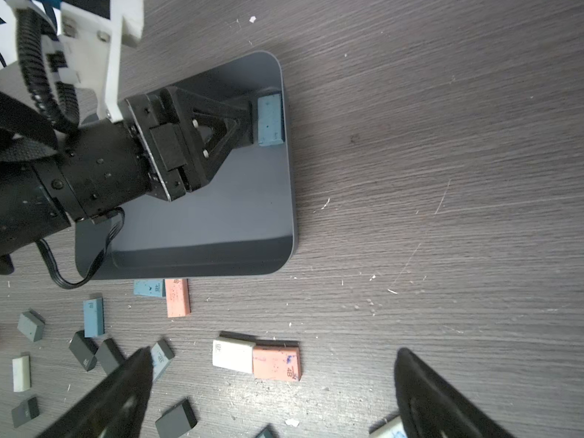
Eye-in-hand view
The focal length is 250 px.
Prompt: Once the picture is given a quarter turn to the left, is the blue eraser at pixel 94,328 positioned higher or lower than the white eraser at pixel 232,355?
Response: lower

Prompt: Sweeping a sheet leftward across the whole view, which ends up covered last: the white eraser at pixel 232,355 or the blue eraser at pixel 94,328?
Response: the blue eraser

